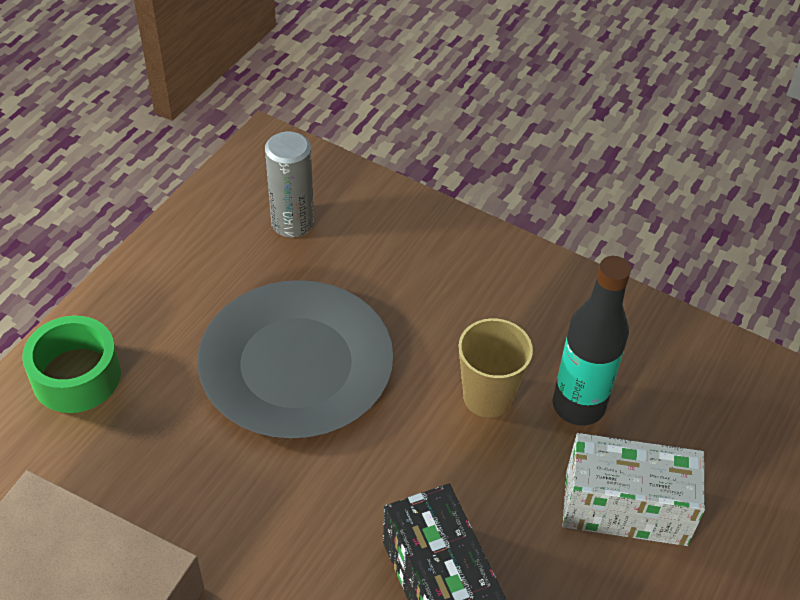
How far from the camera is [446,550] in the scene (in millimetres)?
1086

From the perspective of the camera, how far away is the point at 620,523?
3.829ft

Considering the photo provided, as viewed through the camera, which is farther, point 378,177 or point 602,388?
point 378,177

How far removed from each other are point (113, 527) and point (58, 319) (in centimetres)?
28.6

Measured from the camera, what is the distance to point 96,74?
9.885ft

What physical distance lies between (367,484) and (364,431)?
6.6 cm

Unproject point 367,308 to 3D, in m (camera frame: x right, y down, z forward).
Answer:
(-0.038, 0.010, 1.344)

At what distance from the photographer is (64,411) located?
1260mm

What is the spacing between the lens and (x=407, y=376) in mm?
1305

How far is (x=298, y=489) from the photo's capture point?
1211 mm

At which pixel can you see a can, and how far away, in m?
[290, 183], 1.354 m

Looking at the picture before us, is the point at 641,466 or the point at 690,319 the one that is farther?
the point at 690,319

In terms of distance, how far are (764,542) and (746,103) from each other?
2047 mm

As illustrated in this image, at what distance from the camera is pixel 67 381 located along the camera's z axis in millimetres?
1230

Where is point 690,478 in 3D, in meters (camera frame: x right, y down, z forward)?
(0.286, 0.176, 1.143)

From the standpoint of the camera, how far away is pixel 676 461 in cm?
115.5

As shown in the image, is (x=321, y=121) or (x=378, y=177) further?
(x=321, y=121)

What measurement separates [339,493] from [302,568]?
92 mm
